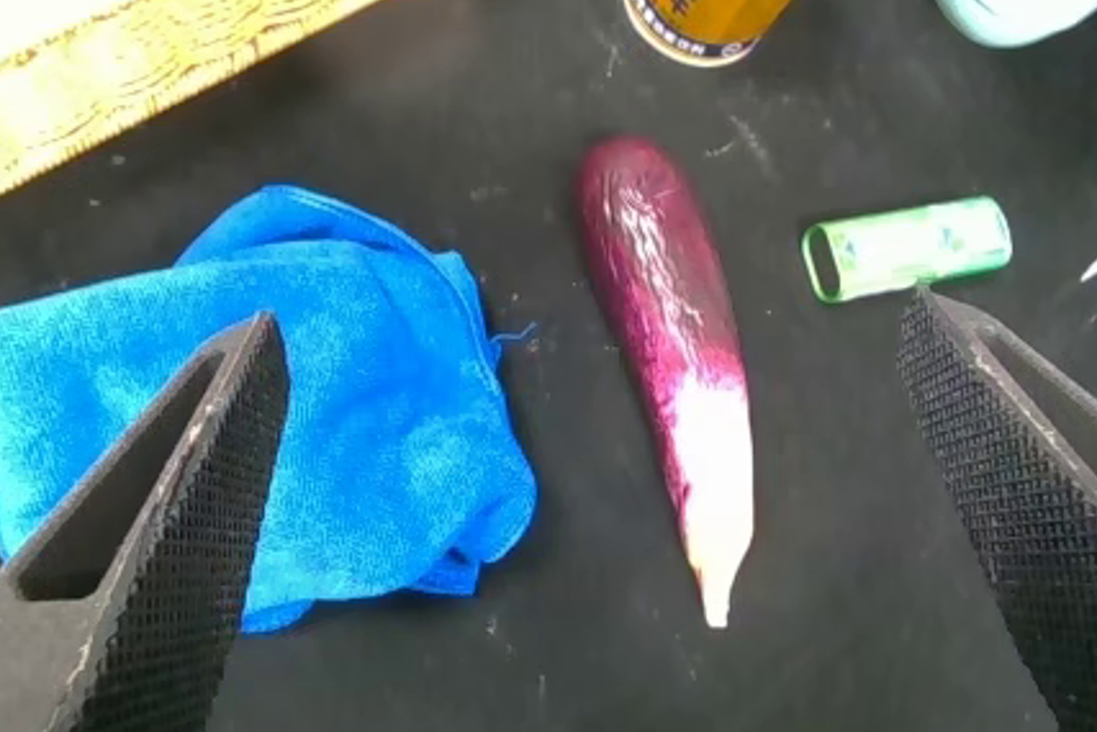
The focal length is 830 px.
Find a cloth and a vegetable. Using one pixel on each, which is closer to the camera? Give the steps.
Cloth: pixel (363, 427), depth ≈ 24.4 cm
Vegetable: pixel (666, 337), depth ≈ 27.9 cm
Depths: 24.4 < 27.9
Answer: cloth
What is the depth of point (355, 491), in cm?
23.2
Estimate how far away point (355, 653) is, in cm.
26.4
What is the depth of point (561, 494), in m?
0.290
